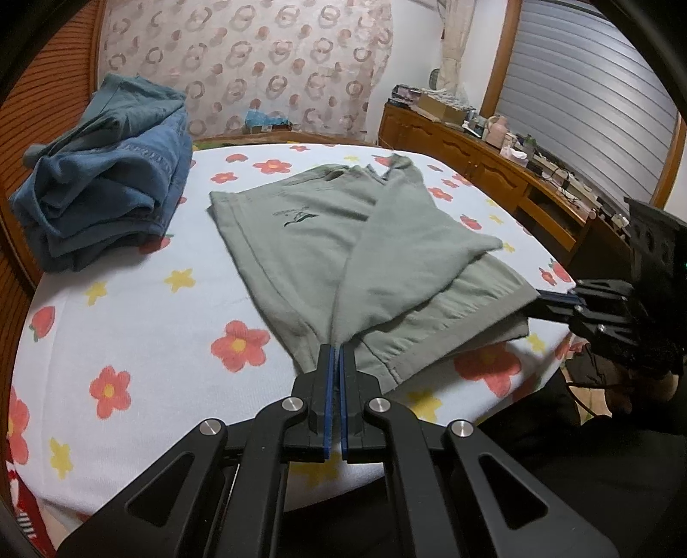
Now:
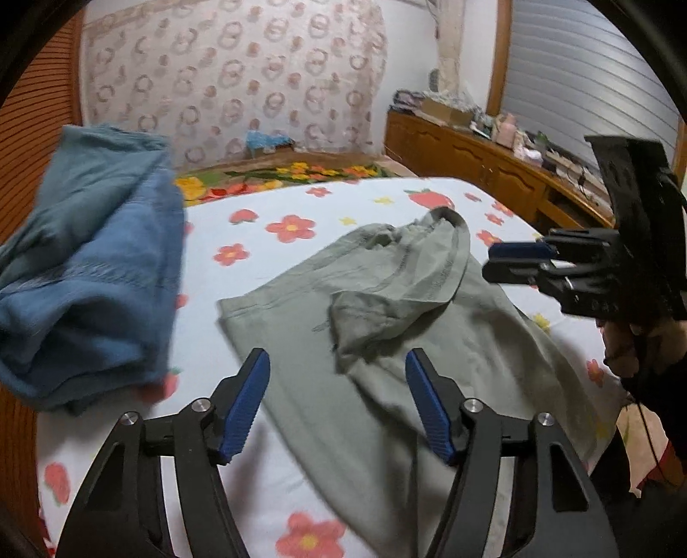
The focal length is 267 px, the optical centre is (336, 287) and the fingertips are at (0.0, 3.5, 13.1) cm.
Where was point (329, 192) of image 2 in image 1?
[308, 149]
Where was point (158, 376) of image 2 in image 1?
[159, 231]
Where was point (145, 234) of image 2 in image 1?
[170, 143]
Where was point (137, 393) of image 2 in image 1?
[136, 249]
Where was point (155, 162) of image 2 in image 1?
[178, 107]
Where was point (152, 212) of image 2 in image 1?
[175, 133]
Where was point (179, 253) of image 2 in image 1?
[185, 172]
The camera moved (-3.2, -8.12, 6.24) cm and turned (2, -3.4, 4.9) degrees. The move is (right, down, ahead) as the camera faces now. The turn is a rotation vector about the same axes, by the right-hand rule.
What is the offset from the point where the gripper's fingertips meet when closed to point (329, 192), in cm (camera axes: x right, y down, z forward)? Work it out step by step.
Same point in image 1: (308, 149)
Lens distortion: too large to triangulate
Estimated depth ≈ 33.9 cm
Right of the camera ≈ -0.9 cm
Down from the camera ≈ -12.7 cm
From the fingertips = (right, down, depth) - fingertips = (-0.9, -12.7, 33.9) - (0.0, 3.5, 13.1) = (-0.9, -16.2, 20.8) cm
Between the fingers? no
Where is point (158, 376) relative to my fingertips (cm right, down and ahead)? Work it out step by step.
Same point in image 1: (159, 231)
Lens distortion: too large to triangulate
Estimated depth ≈ 12.7 cm
Right of the camera ≈ -10.7 cm
Down from the camera ≈ 5.3 cm
From the fingertips = (right, down, depth) - fingertips = (-10.7, 5.3, 12.7) - (0.0, 3.5, 13.1) = (-10.7, 1.8, -0.4) cm
Between the fingers? no
